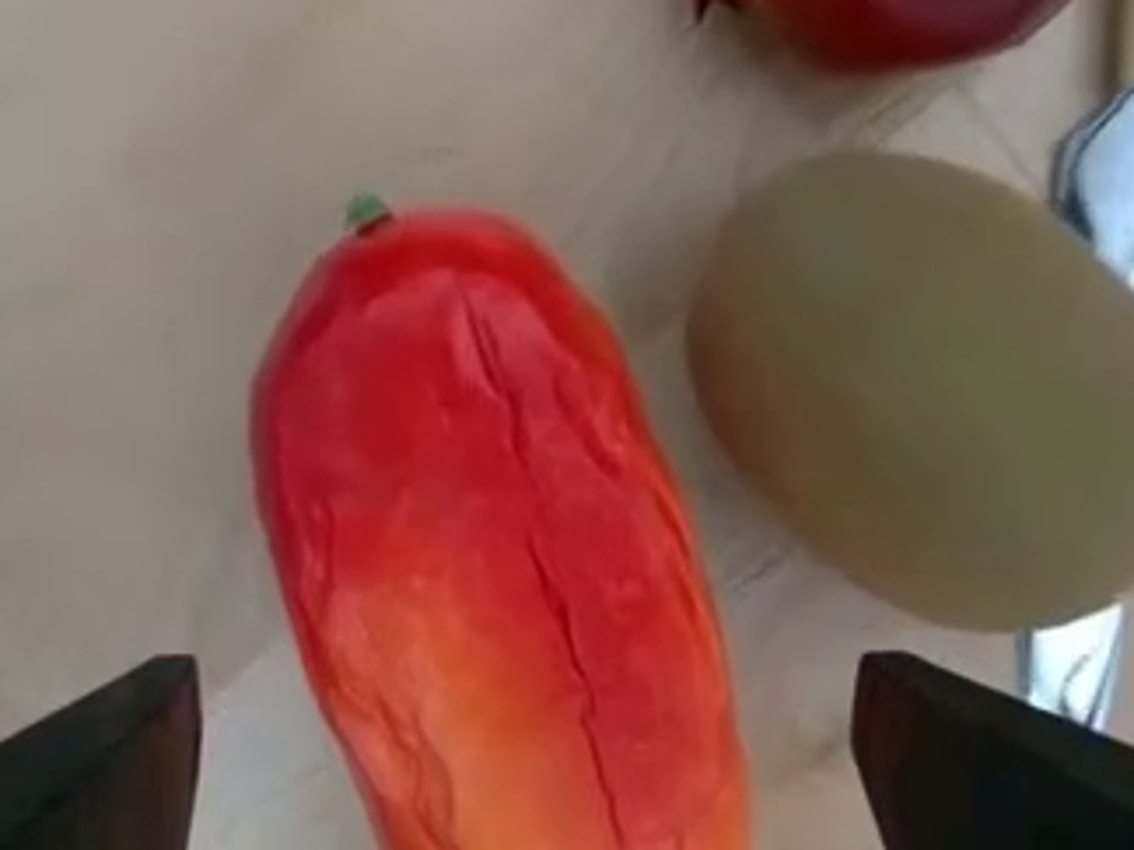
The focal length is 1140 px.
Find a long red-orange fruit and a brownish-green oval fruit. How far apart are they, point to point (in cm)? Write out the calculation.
Long red-orange fruit: pixel (484, 547), depth ~ 12.6 cm
Brownish-green oval fruit: pixel (950, 393), depth ~ 12.8 cm
Gap across the image ~ 5.6 cm
Depth gap = 12.8 - 12.6 = 0.2 cm
Straight-line distance = sqrt(gap across the image**2 + depth gap**2) = sqrt(5.6**2 + 0.2**2) = 5.6 cm
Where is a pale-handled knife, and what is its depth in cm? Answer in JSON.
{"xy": [1121, 166], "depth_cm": 16.4}
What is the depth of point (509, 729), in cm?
13.0
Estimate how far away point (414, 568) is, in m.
0.127
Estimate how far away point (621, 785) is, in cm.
13.2
